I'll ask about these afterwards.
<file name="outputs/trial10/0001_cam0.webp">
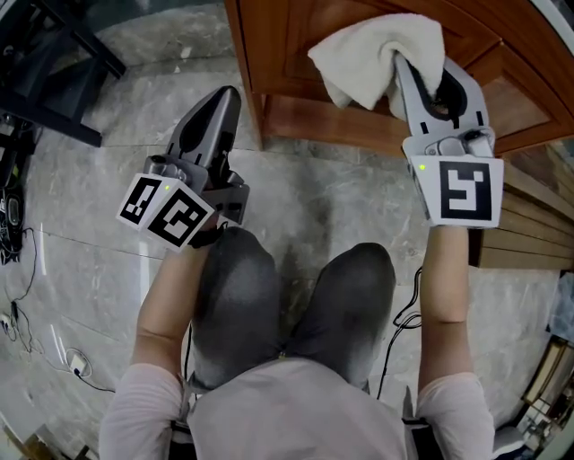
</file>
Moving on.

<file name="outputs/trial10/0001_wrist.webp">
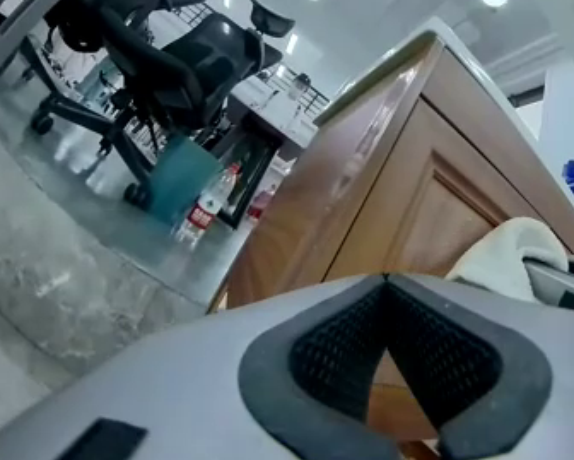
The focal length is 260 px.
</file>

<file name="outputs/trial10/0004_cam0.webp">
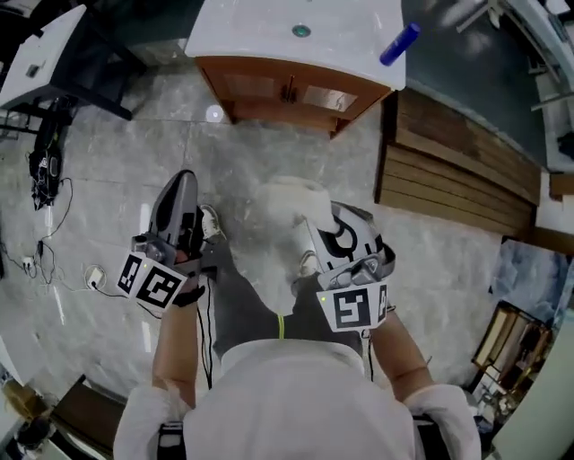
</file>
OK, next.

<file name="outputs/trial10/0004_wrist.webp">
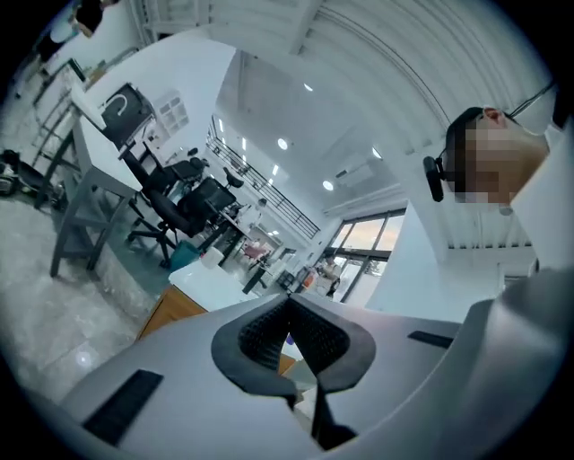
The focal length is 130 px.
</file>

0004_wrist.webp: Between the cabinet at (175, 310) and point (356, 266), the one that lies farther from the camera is point (356, 266).
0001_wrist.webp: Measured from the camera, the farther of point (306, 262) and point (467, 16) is point (467, 16).
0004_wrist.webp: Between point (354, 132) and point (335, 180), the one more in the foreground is point (354, 132).
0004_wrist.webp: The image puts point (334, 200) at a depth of 730.9 cm.
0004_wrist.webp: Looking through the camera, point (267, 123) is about 576.8 cm away.
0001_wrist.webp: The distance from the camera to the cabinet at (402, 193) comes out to 18.7 cm.
